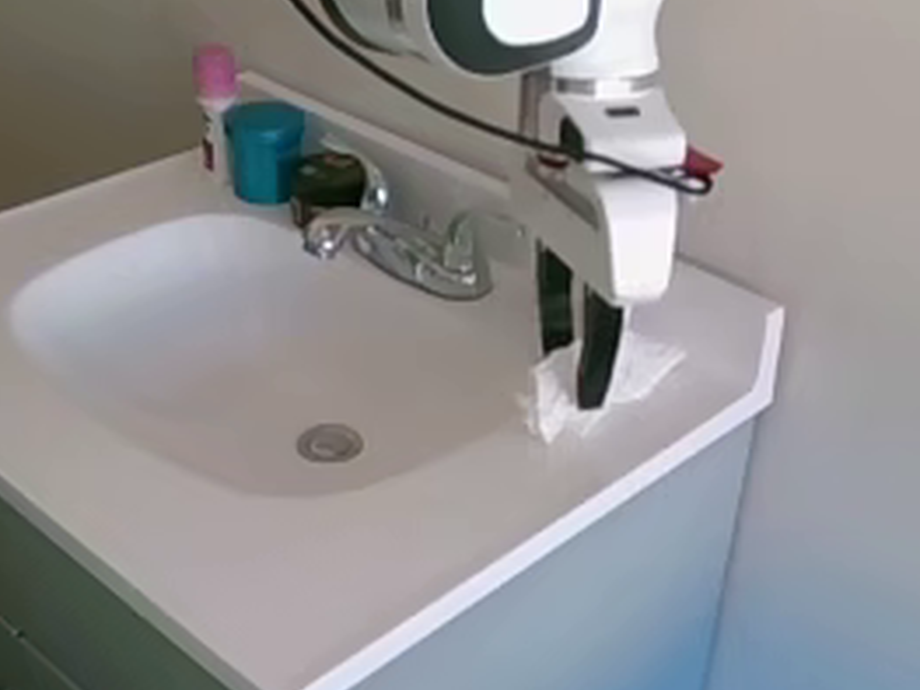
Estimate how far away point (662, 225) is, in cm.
81.5
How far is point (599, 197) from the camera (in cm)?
80.6
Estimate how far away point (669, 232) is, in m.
0.818
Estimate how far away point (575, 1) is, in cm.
77.0
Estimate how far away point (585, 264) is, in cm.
86.1
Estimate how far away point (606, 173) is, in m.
0.811
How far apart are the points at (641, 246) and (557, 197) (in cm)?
10.2
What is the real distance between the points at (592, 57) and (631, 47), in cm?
2.5
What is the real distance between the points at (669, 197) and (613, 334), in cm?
11.3
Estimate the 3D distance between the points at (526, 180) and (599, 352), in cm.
14.1
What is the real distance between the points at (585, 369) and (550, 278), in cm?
8.3
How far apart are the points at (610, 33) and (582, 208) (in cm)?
10.8
